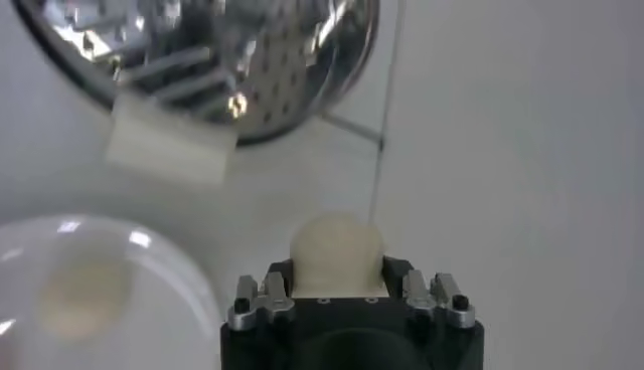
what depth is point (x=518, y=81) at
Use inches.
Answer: 32
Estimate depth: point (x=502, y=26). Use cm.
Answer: 78
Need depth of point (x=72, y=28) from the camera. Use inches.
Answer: 10
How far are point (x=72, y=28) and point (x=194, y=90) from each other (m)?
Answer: 0.09
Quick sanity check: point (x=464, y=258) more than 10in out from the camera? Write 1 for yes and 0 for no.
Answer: 1
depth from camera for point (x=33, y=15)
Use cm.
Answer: 24
